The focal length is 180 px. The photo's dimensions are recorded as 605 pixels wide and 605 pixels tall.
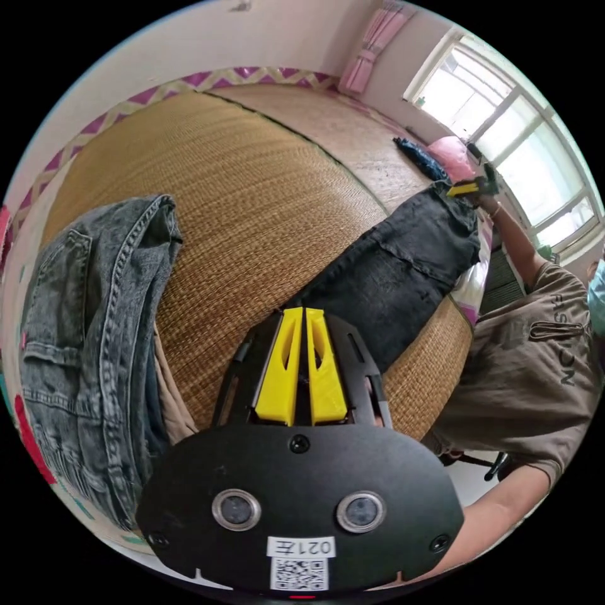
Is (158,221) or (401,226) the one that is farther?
(401,226)

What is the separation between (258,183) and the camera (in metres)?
0.252

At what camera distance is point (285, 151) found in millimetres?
296

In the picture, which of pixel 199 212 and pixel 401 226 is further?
pixel 401 226

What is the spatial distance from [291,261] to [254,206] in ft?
0.355

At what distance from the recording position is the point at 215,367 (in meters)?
0.173

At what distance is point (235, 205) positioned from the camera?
23.0cm

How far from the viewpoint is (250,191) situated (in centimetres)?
24.3

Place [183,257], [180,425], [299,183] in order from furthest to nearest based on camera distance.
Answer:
1. [299,183]
2. [183,257]
3. [180,425]

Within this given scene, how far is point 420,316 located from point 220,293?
0.944ft

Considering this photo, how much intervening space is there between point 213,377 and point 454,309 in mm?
433

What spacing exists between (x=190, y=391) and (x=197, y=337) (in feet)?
0.204

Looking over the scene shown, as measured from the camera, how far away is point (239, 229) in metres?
0.221

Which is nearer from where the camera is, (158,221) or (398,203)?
(158,221)

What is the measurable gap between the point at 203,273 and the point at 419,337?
32.1 cm

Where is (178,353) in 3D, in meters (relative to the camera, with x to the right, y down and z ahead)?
(-0.141, 0.052, 0.167)

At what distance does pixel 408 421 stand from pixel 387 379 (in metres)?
0.079

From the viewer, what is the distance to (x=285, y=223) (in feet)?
0.788

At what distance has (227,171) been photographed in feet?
0.812

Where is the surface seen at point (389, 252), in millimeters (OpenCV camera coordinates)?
(141, -90, 266)

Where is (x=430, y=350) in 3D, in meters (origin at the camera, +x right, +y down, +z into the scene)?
(0.207, 0.072, 0.244)

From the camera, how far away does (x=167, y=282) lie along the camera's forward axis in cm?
18.2

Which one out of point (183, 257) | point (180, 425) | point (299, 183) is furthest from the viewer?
point (299, 183)
